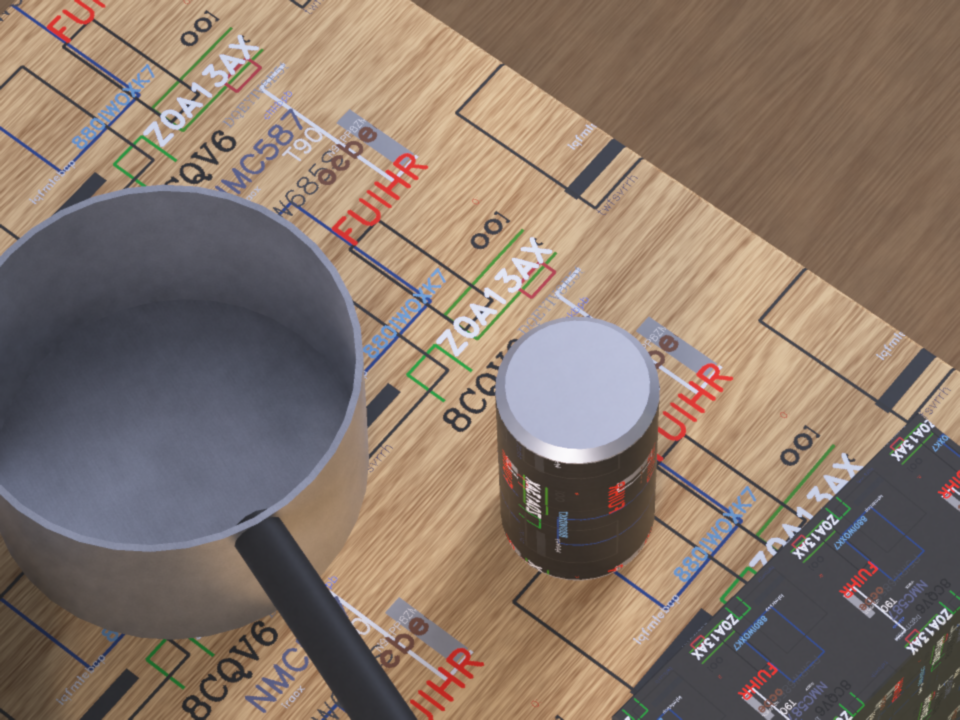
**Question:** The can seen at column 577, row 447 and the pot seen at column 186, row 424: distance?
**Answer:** around 0.22 meters

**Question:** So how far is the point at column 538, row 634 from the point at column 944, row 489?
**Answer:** around 0.27 meters

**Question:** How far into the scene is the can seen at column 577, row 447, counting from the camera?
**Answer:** around 1.47 meters

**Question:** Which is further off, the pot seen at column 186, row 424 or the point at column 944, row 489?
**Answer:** the pot seen at column 186, row 424

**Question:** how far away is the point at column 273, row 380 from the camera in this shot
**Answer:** around 1.62 meters

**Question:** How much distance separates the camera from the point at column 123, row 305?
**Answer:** around 1.63 meters

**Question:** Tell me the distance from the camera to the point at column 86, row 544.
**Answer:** around 1.48 meters

